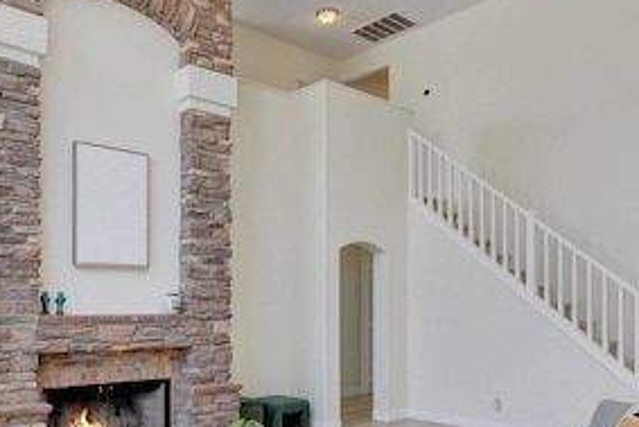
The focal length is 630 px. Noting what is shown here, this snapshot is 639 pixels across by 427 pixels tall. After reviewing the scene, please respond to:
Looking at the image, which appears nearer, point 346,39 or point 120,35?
point 120,35

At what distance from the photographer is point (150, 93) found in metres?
5.61

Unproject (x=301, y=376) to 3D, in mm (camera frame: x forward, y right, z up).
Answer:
(6733, -207, -1797)

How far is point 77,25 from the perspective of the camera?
5245 millimetres

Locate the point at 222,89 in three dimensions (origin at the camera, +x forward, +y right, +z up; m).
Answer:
(5.90, -0.90, 1.09)

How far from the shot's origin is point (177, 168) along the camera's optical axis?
18.8ft

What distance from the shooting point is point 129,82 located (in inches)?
216

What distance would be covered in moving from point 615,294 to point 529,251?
1.10 metres

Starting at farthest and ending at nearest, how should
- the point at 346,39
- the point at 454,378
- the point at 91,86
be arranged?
the point at 346,39
the point at 454,378
the point at 91,86

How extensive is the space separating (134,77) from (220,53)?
890 millimetres

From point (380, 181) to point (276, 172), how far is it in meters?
1.31

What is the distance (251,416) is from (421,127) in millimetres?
4773

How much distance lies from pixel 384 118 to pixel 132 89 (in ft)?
11.0

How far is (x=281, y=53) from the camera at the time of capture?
9372 millimetres

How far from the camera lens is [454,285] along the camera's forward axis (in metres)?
7.18

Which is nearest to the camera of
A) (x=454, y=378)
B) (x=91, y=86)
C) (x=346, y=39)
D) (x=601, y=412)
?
(x=601, y=412)

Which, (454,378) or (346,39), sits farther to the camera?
(346,39)

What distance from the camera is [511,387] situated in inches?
256

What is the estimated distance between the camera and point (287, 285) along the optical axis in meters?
6.96

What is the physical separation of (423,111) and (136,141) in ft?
15.2

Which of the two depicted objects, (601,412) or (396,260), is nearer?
(601,412)

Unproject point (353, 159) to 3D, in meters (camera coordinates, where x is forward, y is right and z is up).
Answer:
(7.34, 0.36, 0.57)

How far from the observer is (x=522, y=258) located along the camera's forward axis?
7.50 meters
